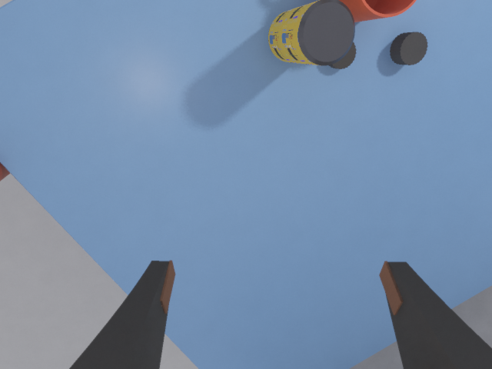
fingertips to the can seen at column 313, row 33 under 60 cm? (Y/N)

Y

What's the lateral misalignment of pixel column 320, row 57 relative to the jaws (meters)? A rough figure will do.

right 0.06 m

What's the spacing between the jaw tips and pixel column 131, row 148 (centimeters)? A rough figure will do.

approximately 39 cm

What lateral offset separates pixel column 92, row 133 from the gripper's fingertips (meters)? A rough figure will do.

left 0.23 m

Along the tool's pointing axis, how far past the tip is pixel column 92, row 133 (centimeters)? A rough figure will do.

approximately 31 cm

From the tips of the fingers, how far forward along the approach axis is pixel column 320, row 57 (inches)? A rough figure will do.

approximately 11 in

